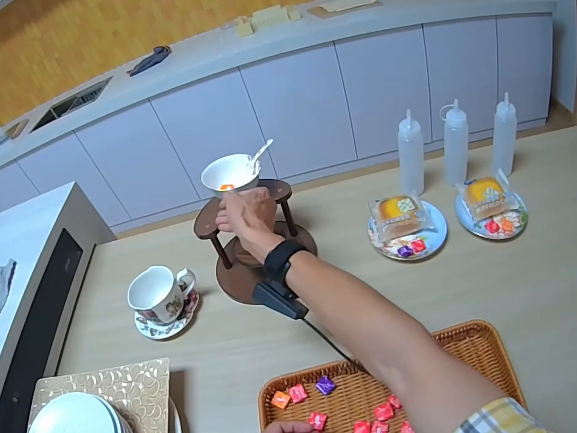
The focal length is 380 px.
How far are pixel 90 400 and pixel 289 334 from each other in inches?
12.96

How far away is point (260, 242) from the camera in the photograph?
1.510 feet

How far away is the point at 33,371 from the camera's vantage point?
0.545 m

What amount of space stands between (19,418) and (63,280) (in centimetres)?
33.2

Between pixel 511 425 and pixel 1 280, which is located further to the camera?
pixel 1 280

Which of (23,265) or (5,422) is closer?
(5,422)

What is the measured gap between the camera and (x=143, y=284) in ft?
2.051

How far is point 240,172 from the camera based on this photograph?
65.8cm

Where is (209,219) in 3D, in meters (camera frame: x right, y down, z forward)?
(-0.136, 0.005, 0.644)

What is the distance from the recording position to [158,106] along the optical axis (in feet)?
5.697

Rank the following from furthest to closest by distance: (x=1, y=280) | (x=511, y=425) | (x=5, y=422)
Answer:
(x=1, y=280)
(x=5, y=422)
(x=511, y=425)

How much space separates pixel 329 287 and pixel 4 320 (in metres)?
0.592

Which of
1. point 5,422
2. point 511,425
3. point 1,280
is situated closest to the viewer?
point 511,425

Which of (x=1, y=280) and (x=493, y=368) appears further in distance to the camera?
(x=1, y=280)

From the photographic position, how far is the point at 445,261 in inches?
24.58

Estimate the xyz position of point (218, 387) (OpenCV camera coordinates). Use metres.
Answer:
(-0.101, 0.266, 0.539)

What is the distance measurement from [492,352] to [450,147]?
39.1 centimetres

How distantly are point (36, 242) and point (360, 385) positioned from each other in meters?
0.714

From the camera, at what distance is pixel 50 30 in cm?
183.1

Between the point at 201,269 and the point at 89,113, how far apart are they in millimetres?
1487

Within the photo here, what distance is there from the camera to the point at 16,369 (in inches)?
19.68

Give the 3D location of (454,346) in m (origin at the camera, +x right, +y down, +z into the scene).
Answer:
(0.255, 0.185, 0.501)

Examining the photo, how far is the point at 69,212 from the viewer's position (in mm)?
799
